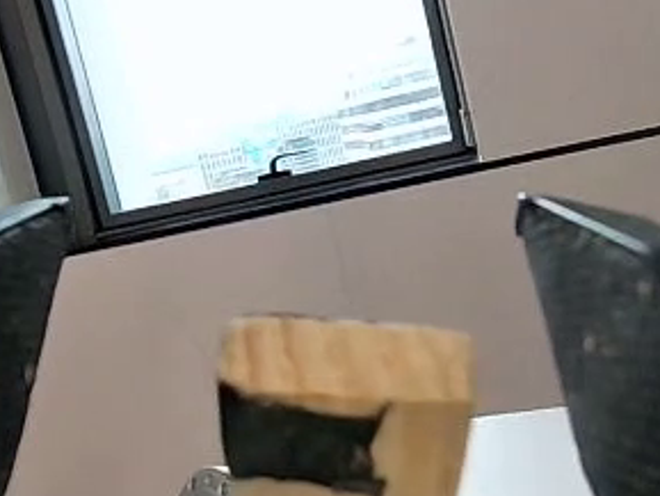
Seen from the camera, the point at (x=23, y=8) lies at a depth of 1.52 meters.
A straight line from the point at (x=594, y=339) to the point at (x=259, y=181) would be 1.53 meters long.
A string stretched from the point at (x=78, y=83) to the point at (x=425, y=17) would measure 0.80 meters.
